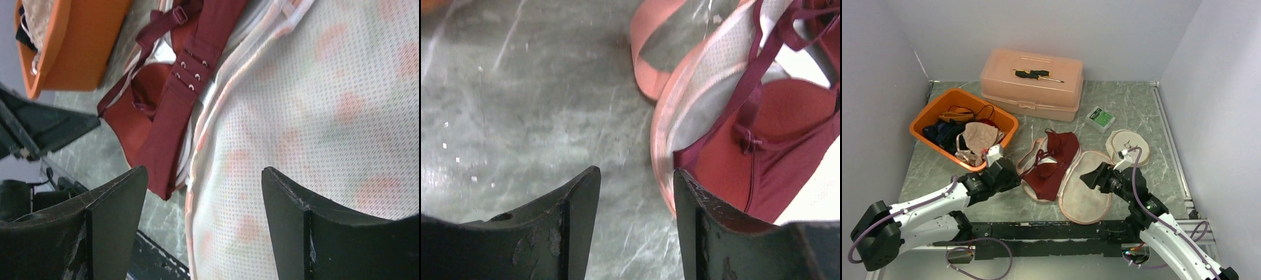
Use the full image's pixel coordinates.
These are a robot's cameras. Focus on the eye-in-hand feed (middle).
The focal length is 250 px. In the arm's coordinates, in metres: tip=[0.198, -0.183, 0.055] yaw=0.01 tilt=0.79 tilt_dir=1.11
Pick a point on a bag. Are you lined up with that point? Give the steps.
Bag: at (657, 136)
Where the gripper would land if lowered vertically: (613, 153)
Offset right in the picture ≈ 0.025 m
Offset up in the picture ≈ 0.016 m
Picture right, in the arm's axes = (cos(yaw), sin(yaw)) = (cos(0.01), sin(0.01)) = (1.000, 0.010)
Picture up, in the arm's axes = (-sin(yaw), cos(yaw)) = (-0.010, 1.000)
Move = offset right × picture right + offset up × picture up = 0.025 × (1.000, 0.010) + 0.016 × (-0.010, 1.000) = (0.025, 0.016) m
New position = tip + move = (0.198, -0.183) + (0.025, 0.016) = (0.223, -0.167) m
Distance to move = √(0.025² + 0.016²) = 0.030 m
Lined up (within 0.02 m)? 0.030 ≥ 0.02, so no
